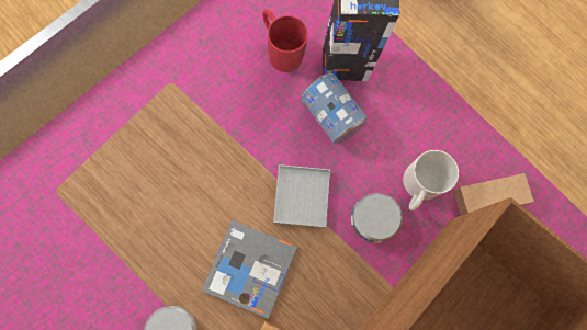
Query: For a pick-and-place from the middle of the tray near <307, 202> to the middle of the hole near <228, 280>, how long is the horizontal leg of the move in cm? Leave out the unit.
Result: 19.6
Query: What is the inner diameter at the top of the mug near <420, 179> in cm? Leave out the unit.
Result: 7.2
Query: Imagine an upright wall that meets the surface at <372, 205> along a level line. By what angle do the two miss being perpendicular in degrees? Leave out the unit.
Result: 0
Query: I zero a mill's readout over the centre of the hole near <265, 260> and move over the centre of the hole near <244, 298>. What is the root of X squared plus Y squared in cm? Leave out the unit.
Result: 7.3
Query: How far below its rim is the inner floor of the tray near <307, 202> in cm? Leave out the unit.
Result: 1.4
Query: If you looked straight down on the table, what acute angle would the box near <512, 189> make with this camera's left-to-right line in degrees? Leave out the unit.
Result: 13
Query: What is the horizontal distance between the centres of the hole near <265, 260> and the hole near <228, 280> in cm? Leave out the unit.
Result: 7.1
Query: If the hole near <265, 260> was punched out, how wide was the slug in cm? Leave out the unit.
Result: 2.1
